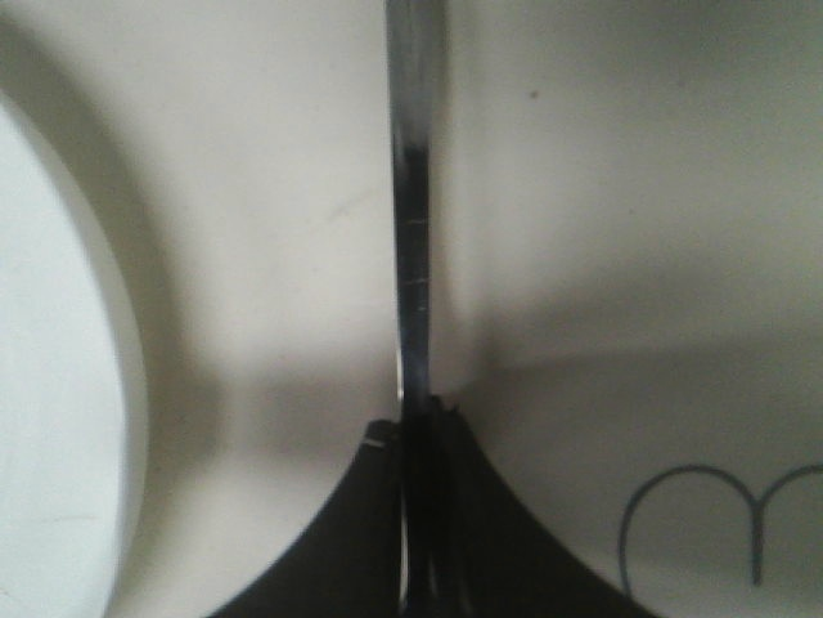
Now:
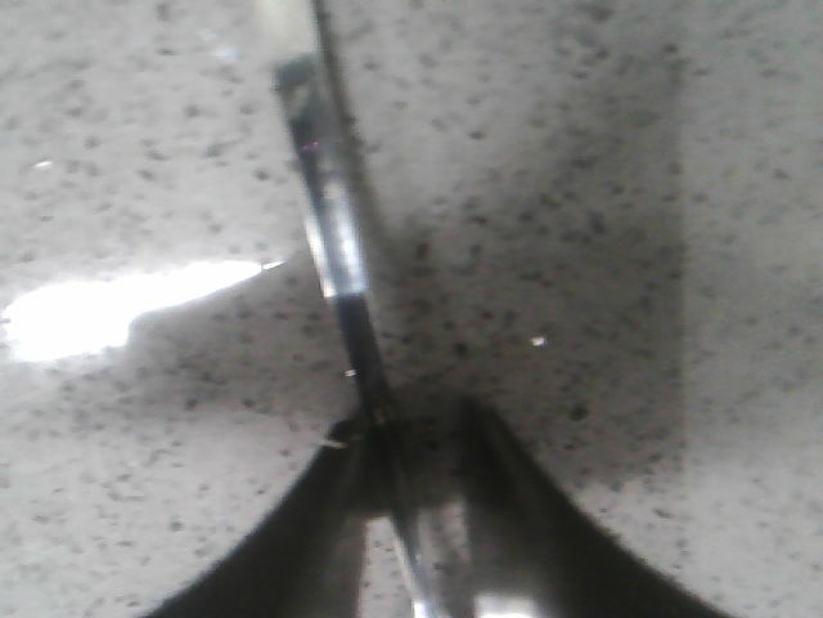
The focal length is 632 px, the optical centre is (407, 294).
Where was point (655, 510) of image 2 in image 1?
out of view
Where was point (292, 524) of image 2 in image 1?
on the gripper
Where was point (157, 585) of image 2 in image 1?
out of view
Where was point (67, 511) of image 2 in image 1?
out of view
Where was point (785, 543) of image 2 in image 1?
out of view
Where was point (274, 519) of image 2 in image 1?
on the gripper
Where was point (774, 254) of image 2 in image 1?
out of view
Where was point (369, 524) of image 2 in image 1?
on the gripper
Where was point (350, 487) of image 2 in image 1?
on the gripper
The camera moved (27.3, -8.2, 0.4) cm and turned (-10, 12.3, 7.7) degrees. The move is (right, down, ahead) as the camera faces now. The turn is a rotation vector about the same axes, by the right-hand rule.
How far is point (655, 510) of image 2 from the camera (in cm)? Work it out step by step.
Same point in image 1: out of view, so can't triangulate
Estimated depth ~ 13.0 cm
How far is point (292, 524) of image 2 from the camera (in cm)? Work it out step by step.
Same point in image 1: it moves with the camera, so can't triangulate
Estimated depth ~ 8.0 cm
